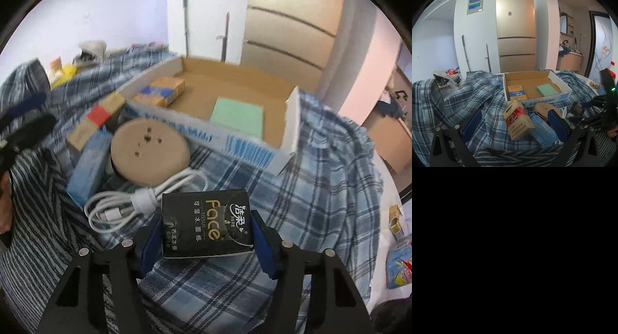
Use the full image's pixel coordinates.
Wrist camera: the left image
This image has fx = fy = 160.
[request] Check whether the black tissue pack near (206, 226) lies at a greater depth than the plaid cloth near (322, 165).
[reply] No
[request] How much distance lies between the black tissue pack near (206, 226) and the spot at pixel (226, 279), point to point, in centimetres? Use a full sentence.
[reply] The distance from the black tissue pack near (206, 226) to the spot at pixel (226, 279) is 5.4cm.
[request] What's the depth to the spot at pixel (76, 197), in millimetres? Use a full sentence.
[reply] In camera coordinates, the spot at pixel (76, 197) has a depth of 100mm.
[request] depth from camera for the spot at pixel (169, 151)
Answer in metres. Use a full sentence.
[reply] The spot at pixel (169, 151) has a depth from the camera of 0.149m.
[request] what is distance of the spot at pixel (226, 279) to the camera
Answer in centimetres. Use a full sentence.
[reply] The spot at pixel (226, 279) has a depth from the camera of 10.6cm.
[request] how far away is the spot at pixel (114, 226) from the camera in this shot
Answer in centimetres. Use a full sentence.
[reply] Along the camera's viewing axis, the spot at pixel (114, 226) is 12.4cm out.
